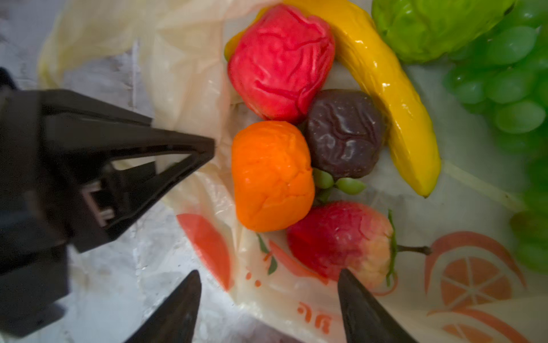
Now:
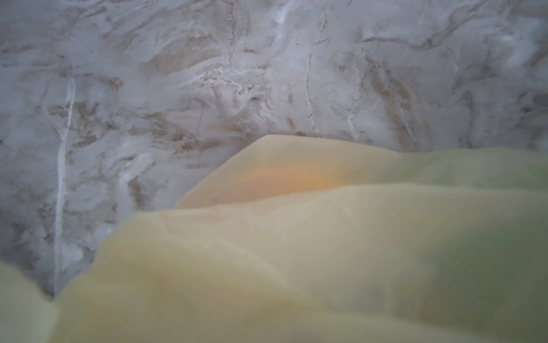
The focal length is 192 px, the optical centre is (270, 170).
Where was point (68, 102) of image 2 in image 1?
out of view
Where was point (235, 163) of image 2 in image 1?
out of view
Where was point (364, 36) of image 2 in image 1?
out of view
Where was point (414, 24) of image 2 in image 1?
out of view
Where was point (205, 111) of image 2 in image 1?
out of view
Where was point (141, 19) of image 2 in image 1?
out of view
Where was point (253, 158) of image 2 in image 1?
out of view
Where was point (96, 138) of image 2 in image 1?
out of view
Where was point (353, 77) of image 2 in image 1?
out of view
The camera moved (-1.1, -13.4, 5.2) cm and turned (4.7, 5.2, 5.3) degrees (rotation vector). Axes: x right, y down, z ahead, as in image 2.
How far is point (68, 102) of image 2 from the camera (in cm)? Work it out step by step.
Match in image 1: out of view, so can't triangulate
Depth by eye ≈ 15.9 cm
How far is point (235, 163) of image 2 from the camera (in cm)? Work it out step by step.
Match in image 1: out of view, so can't triangulate
Depth by eye ≈ 13.8 cm
